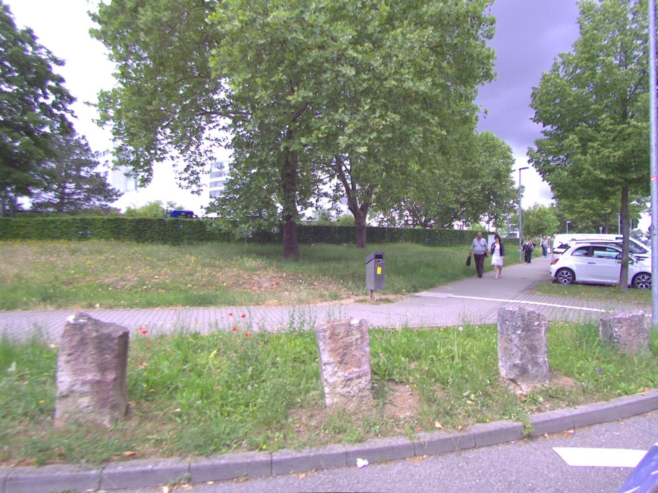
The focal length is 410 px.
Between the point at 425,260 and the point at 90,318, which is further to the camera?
the point at 425,260

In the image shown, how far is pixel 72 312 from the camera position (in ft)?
24.3

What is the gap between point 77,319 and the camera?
670 centimetres

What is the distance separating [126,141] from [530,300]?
15.9m

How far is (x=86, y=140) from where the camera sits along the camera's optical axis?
132ft

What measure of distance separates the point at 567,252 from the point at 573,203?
13.0 m

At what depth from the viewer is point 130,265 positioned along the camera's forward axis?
1166cm

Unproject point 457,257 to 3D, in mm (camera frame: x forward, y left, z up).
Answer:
(18650, -5913, -509)

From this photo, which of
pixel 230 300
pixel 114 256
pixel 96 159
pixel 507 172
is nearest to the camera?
pixel 230 300

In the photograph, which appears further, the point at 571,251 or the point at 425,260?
the point at 425,260

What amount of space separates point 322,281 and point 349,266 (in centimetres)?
231

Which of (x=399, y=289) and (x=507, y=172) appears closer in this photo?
(x=399, y=289)

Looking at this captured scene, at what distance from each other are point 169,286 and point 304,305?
3.47 metres

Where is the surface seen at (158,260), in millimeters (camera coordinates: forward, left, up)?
(12960, 5340, -428)

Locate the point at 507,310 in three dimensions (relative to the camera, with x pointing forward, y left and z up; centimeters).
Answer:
(843, -373, -128)

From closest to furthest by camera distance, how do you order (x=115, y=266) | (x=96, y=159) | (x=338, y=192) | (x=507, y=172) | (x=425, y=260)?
(x=115, y=266)
(x=425, y=260)
(x=338, y=192)
(x=507, y=172)
(x=96, y=159)

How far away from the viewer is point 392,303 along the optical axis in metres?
9.22

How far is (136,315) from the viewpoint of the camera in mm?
7180

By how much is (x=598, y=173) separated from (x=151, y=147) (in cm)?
1794

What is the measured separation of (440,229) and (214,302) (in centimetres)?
2853

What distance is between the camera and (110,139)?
1840 centimetres

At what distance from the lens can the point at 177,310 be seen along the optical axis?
7772 mm

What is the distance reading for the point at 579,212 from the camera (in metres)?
24.6
